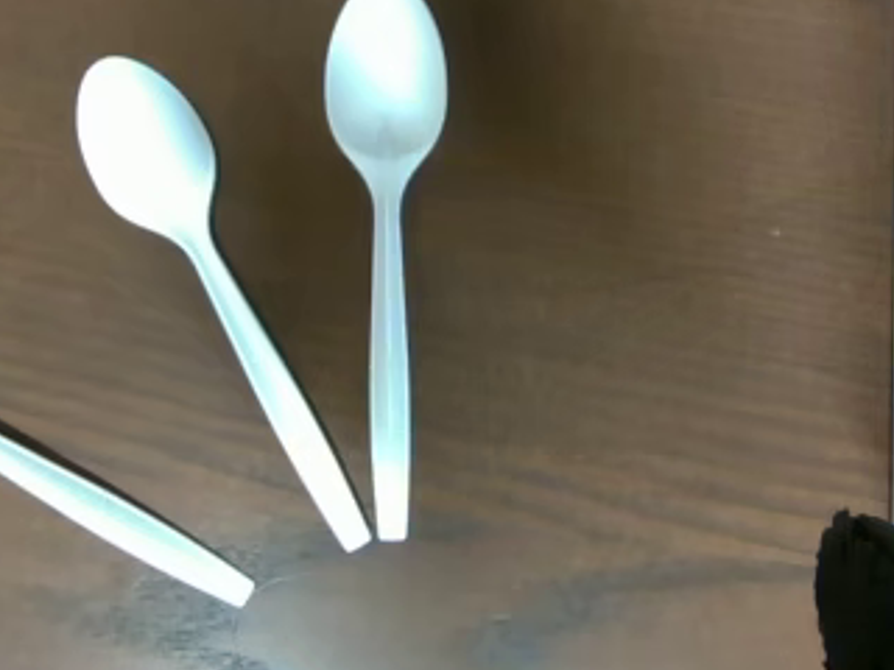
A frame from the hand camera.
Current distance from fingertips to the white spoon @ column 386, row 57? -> 8.1 in from the fingertips.
